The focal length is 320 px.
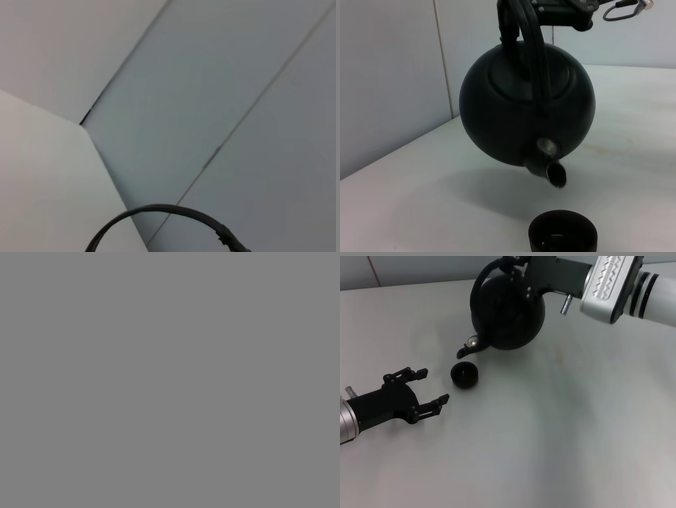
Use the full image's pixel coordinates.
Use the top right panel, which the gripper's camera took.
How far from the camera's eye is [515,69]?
258 millimetres

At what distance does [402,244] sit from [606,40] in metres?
0.66

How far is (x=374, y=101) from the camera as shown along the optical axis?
428mm

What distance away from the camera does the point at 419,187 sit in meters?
0.37

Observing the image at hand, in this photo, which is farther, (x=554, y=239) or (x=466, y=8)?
(x=466, y=8)

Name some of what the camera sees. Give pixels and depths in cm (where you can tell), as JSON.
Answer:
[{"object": "grey wall", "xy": [387, 68], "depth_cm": 43.5}, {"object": "teapot", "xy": [526, 110], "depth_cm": 24.3}, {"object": "spout", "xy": [552, 172]}, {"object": "teacup", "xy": [563, 234], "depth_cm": 26.5}]

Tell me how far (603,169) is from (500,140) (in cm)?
16.6

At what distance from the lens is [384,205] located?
0.34 m

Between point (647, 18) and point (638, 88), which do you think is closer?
point (638, 88)

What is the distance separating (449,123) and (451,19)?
0.552 ft

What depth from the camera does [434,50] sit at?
0.50 metres

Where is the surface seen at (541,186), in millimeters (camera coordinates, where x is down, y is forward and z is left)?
(64, 346, -40)

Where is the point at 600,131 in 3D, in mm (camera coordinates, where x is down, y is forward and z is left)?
(7, 454, -137)

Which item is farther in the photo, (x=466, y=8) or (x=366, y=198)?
(x=466, y=8)

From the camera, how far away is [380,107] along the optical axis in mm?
437

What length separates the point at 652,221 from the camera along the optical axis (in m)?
0.28

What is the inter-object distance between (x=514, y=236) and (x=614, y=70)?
1.853ft

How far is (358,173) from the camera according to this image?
0.41m
